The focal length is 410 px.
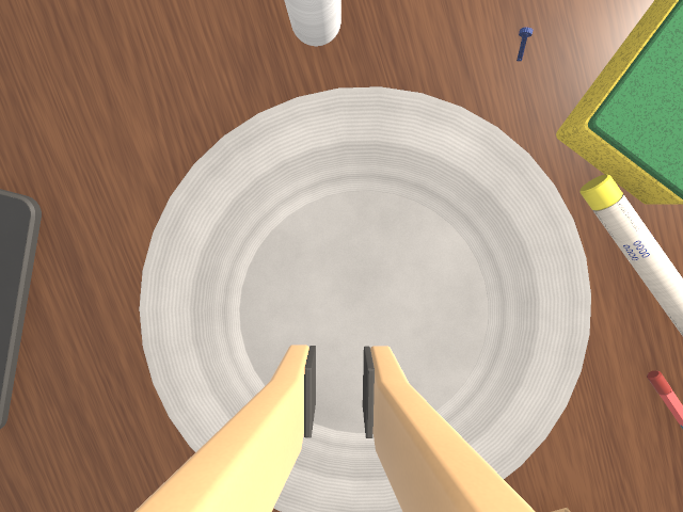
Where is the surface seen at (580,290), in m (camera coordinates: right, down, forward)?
(0.141, 0.021, 0.241)

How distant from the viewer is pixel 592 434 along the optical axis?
26.9 centimetres

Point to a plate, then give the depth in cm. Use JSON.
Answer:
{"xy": [367, 266], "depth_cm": 25.1}

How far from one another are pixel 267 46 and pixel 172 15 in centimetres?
5.8

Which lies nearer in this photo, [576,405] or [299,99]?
[299,99]

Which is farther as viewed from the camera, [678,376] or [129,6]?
[678,376]

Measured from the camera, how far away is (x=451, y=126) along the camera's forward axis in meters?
0.231

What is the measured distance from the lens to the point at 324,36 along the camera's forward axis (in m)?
0.228

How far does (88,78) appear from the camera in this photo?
0.242m

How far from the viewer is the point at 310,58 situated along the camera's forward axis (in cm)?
24.0

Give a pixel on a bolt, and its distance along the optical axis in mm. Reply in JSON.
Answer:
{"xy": [524, 36], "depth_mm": 234}

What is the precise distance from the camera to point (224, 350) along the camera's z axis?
0.255 m

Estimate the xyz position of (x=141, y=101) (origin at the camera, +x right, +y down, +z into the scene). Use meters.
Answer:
(-0.120, -0.092, 0.244)

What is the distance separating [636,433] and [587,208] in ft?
0.504

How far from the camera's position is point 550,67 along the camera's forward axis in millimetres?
241

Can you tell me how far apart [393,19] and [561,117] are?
4.57 inches

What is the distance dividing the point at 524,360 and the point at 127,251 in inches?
10.07

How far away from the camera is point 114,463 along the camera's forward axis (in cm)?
27.2

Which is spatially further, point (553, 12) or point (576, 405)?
point (576, 405)

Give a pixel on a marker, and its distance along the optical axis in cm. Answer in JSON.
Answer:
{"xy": [636, 244], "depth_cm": 23.7}
